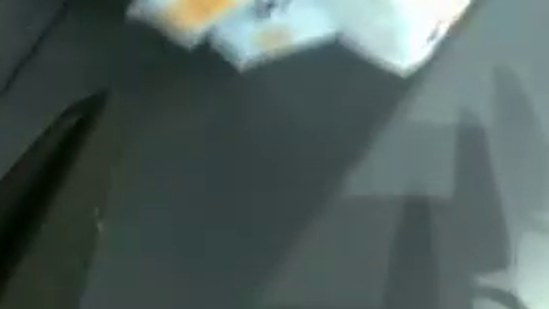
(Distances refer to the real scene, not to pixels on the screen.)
distance from point (49, 74) to point (464, 151) is roughly 19.0 centimetres
From the lens, point (49, 74) is about 31.4 centimetres away.
The distance from the camera to point (367, 137) comes out to 26.3 centimetres.
